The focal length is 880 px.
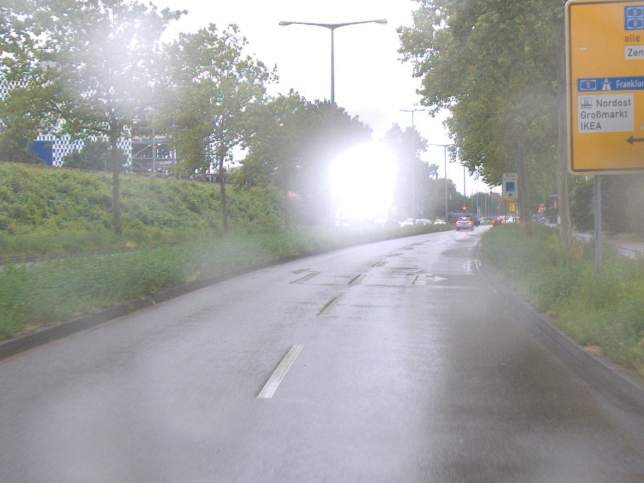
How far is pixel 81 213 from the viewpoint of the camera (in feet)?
219

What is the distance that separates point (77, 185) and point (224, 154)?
65.5 ft

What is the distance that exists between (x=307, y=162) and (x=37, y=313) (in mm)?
60896

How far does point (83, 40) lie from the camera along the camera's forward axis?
3697 cm

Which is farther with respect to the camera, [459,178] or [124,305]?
[459,178]

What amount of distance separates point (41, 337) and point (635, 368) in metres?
6.47

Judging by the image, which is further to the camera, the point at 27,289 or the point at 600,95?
the point at 600,95

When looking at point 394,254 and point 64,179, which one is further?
point 64,179

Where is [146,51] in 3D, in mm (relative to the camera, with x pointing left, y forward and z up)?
(7692, 39021, 7941)

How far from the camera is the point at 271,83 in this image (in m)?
53.9

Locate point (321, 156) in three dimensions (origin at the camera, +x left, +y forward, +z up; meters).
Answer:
(0.01, 72.69, 6.71)

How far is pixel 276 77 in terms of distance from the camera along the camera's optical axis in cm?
5378

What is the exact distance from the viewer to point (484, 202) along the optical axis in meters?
16.6

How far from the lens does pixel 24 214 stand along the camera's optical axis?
58.9 m

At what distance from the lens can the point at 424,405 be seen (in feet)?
23.6

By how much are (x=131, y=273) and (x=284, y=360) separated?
17.3 feet

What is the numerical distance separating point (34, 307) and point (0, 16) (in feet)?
46.1

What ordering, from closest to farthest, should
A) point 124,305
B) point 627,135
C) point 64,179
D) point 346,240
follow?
point 124,305 < point 627,135 < point 346,240 < point 64,179

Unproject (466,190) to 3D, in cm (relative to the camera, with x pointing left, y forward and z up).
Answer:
(-276, 1671, 93)

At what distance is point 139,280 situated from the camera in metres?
14.6

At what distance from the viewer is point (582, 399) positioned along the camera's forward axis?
7.29 meters

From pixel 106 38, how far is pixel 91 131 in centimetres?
783

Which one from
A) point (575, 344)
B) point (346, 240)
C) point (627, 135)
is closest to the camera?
point (575, 344)
